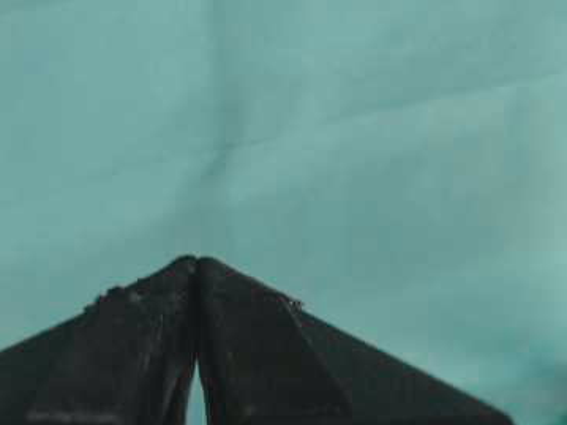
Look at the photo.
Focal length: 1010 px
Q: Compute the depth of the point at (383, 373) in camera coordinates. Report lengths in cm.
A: 10.6 centimetres
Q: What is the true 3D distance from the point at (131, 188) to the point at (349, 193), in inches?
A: 4.2 inches
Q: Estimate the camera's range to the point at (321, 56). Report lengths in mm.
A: 444 millimetres
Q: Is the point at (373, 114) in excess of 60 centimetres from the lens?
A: No
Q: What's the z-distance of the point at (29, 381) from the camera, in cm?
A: 10.2 centimetres
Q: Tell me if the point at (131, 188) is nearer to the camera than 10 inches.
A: No
